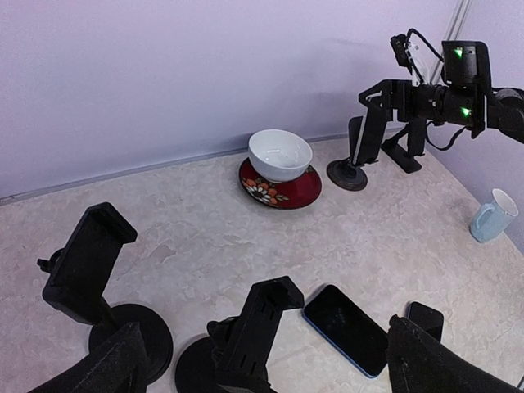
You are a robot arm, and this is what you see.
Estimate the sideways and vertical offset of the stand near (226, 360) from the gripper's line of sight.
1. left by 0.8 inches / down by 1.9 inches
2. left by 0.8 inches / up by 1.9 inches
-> 1
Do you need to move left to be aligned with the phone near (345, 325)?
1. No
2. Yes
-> 1
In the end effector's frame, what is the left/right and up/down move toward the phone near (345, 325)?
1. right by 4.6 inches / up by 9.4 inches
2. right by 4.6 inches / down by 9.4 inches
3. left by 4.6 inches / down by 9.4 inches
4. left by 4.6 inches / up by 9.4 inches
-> 2
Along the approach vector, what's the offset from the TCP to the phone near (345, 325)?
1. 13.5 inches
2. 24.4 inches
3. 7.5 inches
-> 3
